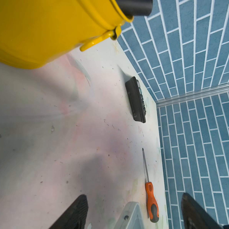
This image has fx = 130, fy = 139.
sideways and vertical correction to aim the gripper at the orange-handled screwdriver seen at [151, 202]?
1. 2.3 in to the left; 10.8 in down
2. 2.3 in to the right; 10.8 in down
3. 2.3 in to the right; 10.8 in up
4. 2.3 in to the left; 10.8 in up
2. 2.3 in to the right; 10.8 in down
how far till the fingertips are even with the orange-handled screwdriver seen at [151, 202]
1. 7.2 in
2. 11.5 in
1. 7.2 in
